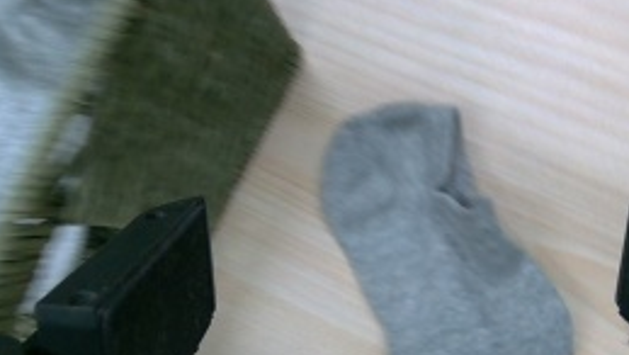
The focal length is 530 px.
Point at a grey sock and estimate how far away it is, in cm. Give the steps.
Position in the image: (467, 302)
Endpoints: (367, 299), (511, 245)
Size in the image = √((511 − 367)² + (299 − 245)²) = 154 px
Physical size ≈ 6.5 cm
Depth = focal length × physical size ÷ size in the image = 530 × 6.5 ÷ 154 = 22.4 cm
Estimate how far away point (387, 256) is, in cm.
22.7
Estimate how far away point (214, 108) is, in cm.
18.3
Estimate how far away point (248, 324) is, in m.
0.236
